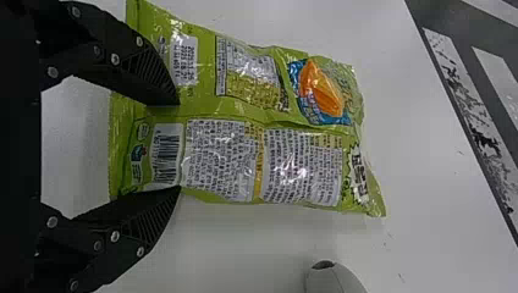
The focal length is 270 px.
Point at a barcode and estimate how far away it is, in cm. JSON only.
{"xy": [166, 145], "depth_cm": 17.2}
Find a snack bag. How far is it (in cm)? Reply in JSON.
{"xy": [255, 143], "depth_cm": 18.8}
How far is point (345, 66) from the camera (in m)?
0.284
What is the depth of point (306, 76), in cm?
23.8
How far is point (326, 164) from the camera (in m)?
0.212
